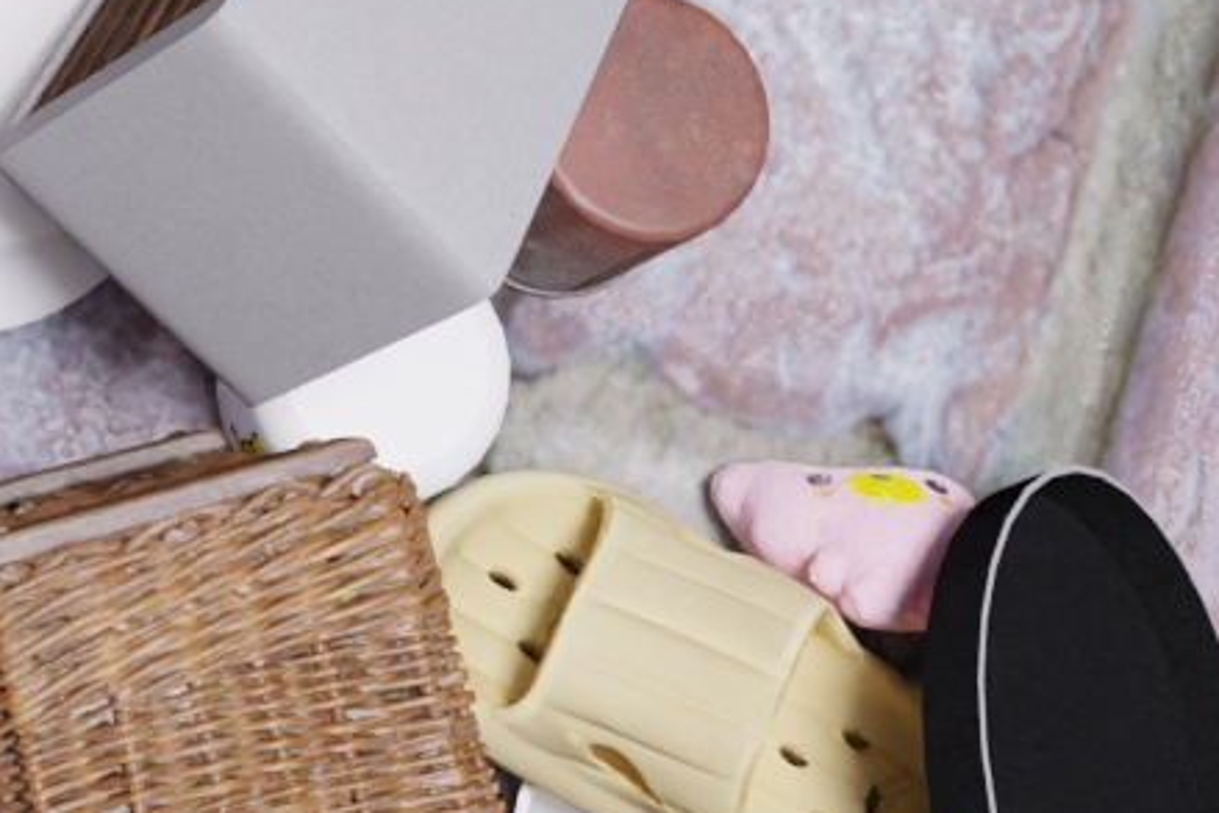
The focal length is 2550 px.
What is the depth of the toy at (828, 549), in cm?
91.4
